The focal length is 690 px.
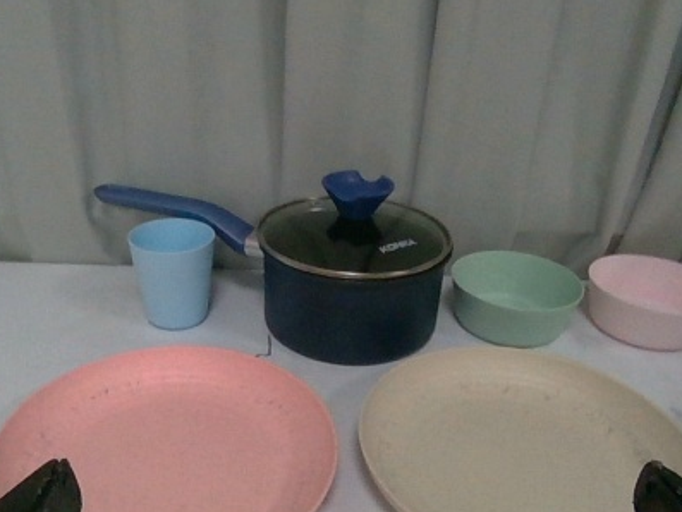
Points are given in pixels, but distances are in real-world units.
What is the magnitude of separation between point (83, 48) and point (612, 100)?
18.64 inches

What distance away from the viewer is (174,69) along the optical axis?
1.978 ft

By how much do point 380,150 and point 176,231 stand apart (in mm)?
203

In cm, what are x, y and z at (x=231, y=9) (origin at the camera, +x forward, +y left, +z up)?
(58.6, 9.3, 20.5)

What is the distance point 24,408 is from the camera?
449 millimetres

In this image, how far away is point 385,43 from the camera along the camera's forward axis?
60.2cm

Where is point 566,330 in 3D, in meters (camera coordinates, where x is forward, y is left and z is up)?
(0.654, -0.208, -0.071)

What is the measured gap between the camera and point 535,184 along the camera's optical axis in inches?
27.11

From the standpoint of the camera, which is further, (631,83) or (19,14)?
(631,83)

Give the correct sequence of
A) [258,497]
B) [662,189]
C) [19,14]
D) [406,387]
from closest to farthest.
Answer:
[258,497]
[406,387]
[19,14]
[662,189]

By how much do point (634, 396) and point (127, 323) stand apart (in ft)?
1.40

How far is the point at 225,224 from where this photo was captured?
625 mm

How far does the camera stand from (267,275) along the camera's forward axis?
599 millimetres

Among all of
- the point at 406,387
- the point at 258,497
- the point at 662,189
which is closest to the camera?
the point at 258,497

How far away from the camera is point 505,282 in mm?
697

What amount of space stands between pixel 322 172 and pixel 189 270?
6.32 inches

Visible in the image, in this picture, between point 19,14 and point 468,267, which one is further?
point 468,267

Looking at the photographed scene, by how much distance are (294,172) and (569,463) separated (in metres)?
0.35

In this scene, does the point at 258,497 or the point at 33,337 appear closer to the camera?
the point at 258,497

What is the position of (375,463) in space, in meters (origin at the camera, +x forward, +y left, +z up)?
(0.438, -0.022, -0.134)

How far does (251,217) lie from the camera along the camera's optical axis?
681mm

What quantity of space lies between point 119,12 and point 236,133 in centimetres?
14.0

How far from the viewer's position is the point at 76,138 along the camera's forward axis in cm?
63.3
